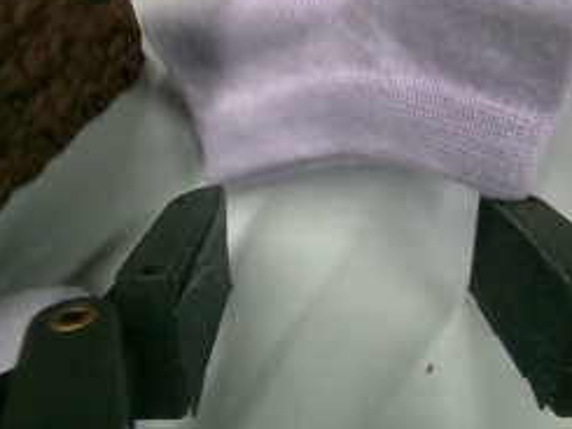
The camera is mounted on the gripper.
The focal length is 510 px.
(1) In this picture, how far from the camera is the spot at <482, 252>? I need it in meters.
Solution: 0.085 meters
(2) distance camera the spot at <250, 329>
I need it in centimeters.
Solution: 11.0 centimeters
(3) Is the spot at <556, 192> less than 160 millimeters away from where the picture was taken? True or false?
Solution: true
